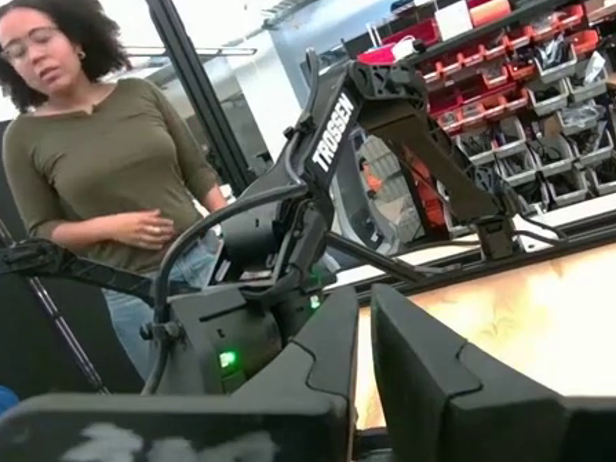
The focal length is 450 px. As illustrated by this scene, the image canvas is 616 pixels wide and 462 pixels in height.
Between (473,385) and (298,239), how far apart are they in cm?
24.8

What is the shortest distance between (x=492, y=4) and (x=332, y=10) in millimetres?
2967

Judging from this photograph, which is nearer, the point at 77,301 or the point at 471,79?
the point at 471,79

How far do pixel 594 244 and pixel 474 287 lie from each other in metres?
0.177

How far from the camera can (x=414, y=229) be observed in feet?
8.459

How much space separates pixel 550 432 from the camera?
0.036 m

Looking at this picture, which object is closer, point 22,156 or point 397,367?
point 397,367

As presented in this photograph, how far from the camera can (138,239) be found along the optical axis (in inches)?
39.68

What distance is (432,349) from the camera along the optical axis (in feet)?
0.232

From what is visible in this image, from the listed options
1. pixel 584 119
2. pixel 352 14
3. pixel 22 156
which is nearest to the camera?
pixel 22 156

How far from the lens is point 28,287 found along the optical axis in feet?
6.917

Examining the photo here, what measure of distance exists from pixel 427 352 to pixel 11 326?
2400 millimetres

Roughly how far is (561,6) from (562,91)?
35.4cm

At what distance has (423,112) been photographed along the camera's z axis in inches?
20.18

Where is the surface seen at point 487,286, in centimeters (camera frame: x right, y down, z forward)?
(27.2, 8.3, 66.9)

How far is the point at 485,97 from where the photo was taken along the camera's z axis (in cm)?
197.1

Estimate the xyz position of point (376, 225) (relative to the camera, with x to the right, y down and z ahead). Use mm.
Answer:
(369, -30, 2375)

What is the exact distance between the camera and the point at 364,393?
0.557m

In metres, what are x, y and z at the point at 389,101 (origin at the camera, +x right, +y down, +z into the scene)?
(0.088, -0.140, 0.476)

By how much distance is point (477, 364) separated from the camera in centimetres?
6.5

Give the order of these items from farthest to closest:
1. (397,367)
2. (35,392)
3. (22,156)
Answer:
(35,392), (22,156), (397,367)

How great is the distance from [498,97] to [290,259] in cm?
195.5
